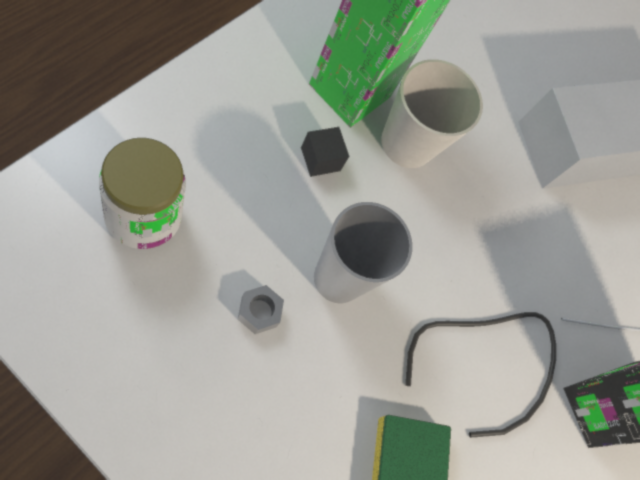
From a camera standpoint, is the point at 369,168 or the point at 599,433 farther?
the point at 369,168

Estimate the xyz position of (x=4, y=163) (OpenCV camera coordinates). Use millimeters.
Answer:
(-668, -162, 1438)

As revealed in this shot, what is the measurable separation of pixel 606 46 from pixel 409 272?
44.0 centimetres

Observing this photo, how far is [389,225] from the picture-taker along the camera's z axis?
614mm

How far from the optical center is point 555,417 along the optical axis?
2.266 ft

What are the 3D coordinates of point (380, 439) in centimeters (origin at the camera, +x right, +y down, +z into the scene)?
(5.6, 18.4, 62.5)

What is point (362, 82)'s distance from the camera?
0.683m

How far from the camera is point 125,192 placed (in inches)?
22.13

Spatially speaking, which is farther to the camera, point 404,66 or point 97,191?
point 404,66

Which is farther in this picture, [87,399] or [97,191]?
[97,191]

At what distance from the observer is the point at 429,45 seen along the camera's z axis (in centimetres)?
81.8

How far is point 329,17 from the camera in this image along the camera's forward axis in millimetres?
797

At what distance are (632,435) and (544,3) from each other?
21.89 inches

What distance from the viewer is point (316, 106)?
751mm

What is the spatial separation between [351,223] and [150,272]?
19.6 cm

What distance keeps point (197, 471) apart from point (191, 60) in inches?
16.58

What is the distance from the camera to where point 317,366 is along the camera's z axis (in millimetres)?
651

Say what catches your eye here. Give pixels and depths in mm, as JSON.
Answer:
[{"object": "block", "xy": [324, 151], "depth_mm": 693}]
